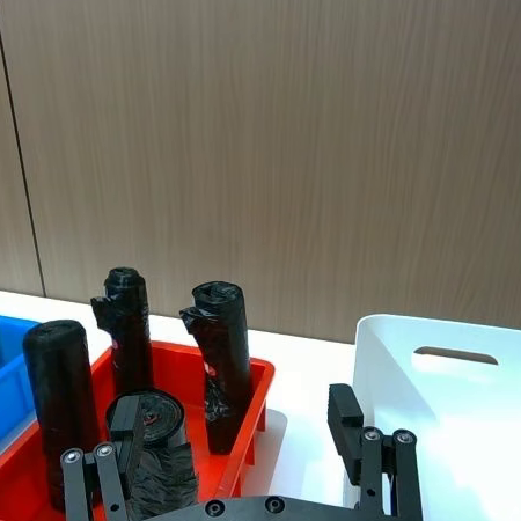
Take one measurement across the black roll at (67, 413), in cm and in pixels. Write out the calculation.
Real size ~ 4.2 cm
Opposite edges: (38, 418), (95, 410)
Size in pixels = sqrt((95 - 38)**2 + (418 - 410)**2) = 58 px
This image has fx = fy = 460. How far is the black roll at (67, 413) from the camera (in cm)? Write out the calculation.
Distance = focal length * real size / size in pixels = 460 * 4.2 / 58 = 33.3 cm
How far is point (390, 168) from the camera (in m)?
0.537
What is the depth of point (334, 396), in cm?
15.1
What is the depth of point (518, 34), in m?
0.454
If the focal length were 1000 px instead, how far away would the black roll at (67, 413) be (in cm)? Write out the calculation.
Distance = focal length * real size / size in pixels = 1000 * 4.2 / 58 = 72.4 cm
